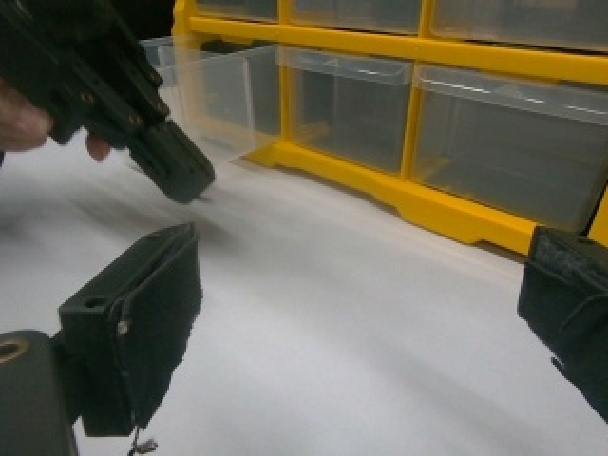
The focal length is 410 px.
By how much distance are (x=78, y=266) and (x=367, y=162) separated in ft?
0.681

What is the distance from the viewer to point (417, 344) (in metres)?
0.195

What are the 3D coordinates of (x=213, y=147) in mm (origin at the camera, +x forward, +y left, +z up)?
(311, 67, 60)

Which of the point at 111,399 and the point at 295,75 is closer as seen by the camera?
the point at 111,399

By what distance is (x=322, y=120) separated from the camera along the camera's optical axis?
32.6 centimetres

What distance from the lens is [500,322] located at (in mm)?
206

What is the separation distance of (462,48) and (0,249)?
0.311 meters

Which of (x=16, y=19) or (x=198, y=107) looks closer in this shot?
(x=16, y=19)

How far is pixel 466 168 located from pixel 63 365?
24.9 cm

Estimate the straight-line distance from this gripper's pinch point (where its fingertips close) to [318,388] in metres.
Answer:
0.088

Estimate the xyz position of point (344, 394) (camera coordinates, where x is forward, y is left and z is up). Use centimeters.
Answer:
(17.3, -1.7, -7.0)

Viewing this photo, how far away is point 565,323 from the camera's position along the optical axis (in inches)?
3.12

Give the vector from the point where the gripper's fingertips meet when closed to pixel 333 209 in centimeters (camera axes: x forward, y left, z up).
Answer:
(19.7, -1.0, 2.2)

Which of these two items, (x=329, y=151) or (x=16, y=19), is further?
(x=329, y=151)

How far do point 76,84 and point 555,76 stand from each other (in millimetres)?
232

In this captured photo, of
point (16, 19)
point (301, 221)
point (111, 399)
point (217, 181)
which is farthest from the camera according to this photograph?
point (217, 181)

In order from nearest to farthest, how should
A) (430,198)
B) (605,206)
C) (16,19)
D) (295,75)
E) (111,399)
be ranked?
(111,399)
(16,19)
(605,206)
(430,198)
(295,75)

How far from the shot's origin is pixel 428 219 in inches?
10.93

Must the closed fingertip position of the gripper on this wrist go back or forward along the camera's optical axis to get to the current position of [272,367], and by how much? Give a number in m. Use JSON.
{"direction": "forward", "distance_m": 0.074}

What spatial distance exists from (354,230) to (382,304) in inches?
2.95

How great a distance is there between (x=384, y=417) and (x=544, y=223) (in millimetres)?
157

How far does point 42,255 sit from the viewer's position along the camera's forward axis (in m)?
0.265

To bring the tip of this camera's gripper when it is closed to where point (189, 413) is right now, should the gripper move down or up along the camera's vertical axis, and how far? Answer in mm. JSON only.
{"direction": "down", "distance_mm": 67}

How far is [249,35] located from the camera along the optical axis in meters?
0.337

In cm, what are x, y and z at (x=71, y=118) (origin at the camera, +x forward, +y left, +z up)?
(20.6, 11.5, 5.4)

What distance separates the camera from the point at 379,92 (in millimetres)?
282

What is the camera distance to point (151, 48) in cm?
35.7
